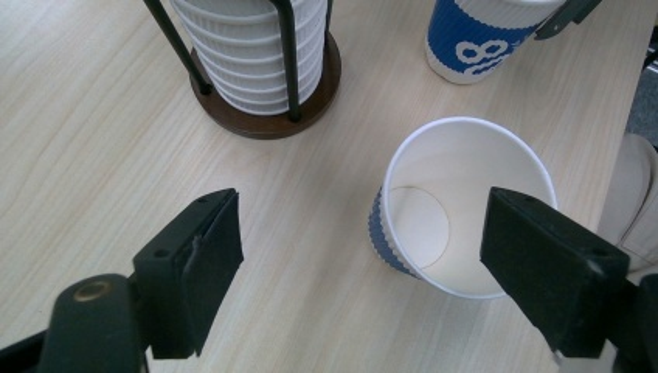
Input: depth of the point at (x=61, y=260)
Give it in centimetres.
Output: ~20.8 centimetres
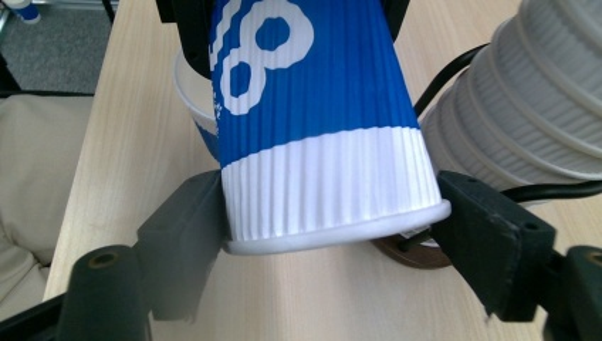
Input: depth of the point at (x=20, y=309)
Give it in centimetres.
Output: ~26.7 centimetres
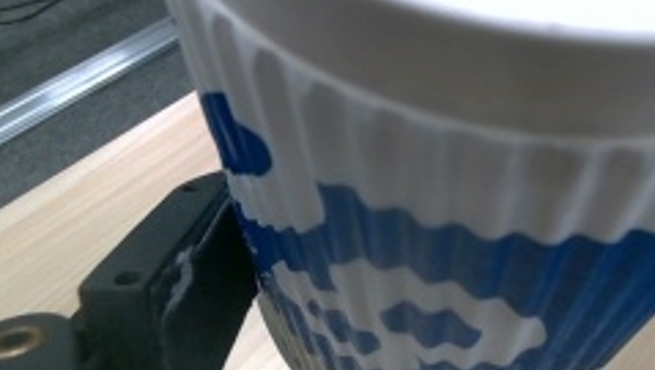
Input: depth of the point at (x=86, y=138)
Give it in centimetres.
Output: ~133.6 centimetres
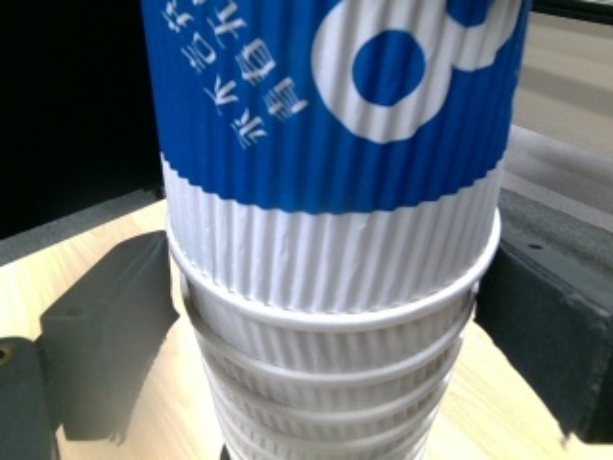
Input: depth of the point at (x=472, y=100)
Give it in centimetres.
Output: ~5.2 centimetres
